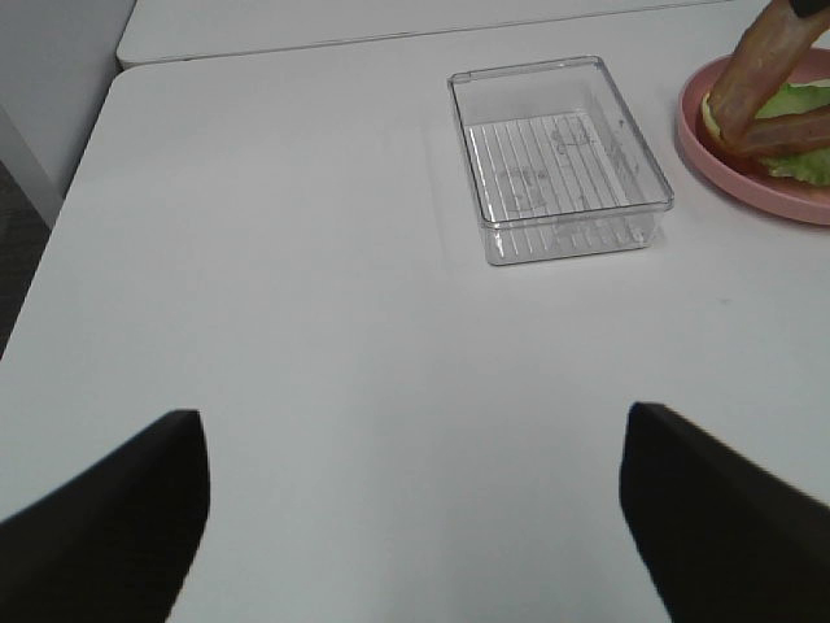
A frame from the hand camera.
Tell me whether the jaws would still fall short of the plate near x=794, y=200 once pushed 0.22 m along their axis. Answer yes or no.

Yes.

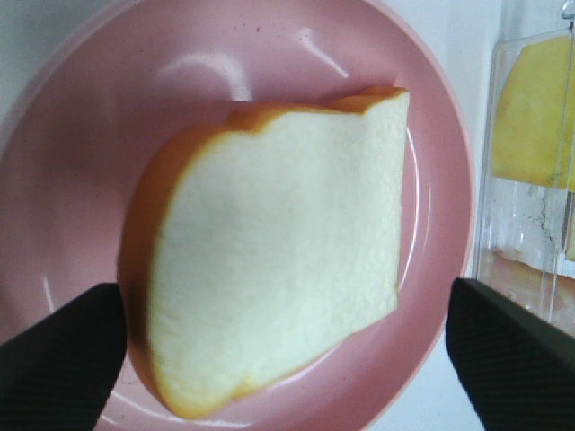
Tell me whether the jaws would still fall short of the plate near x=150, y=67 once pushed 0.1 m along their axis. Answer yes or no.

No.

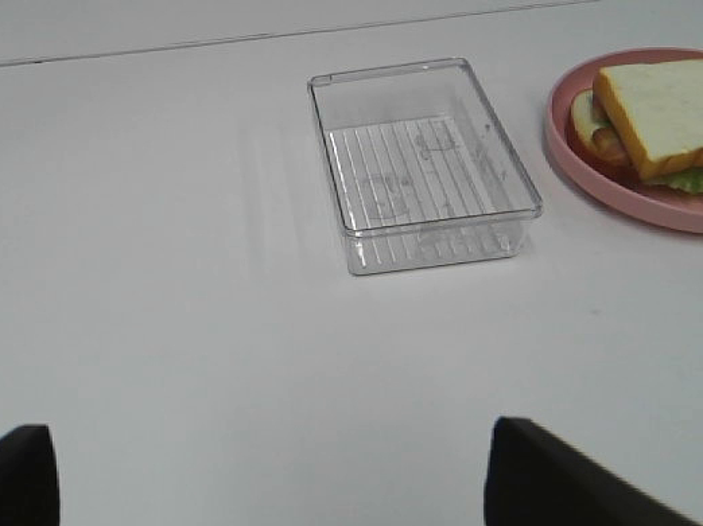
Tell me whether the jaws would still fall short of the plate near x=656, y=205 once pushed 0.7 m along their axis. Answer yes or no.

No.

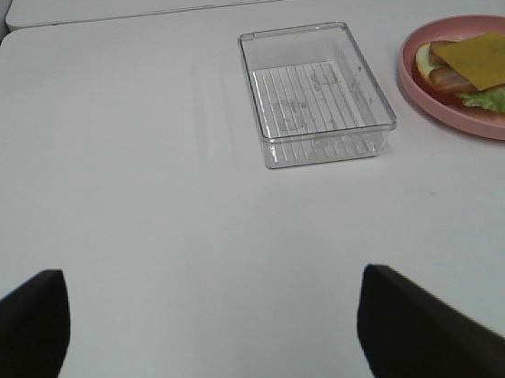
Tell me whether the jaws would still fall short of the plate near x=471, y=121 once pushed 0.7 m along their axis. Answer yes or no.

No.

